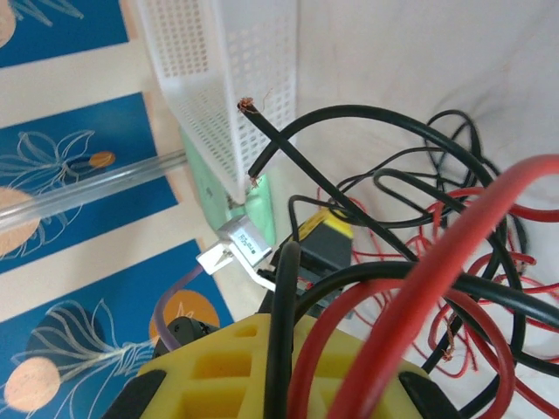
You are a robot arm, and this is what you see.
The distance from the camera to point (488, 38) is 200 millimetres.
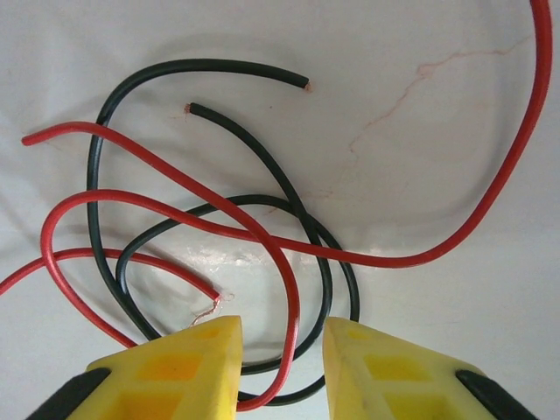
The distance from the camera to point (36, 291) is 135 millimetres.
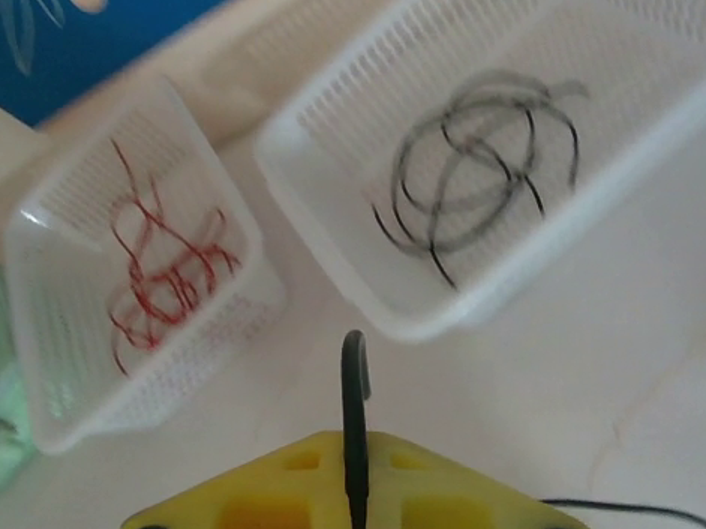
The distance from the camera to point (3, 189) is 767 millimetres.
